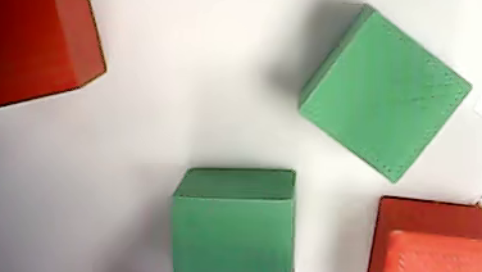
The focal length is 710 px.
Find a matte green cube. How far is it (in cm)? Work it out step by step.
Position in the image: (381, 95)
Edges: (329, 55), (434, 136)
Size in pixels = sqrt((434 - 329)^2 + (136 - 55)^2) = 133 px
Actual size: about 2.3 cm
Distance from the camera = focal length * actual size / size in pixels = 710 * 2.3 / 133 = 12.3 cm
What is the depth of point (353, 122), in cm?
11.9
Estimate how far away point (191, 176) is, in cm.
13.5
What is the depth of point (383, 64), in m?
0.117
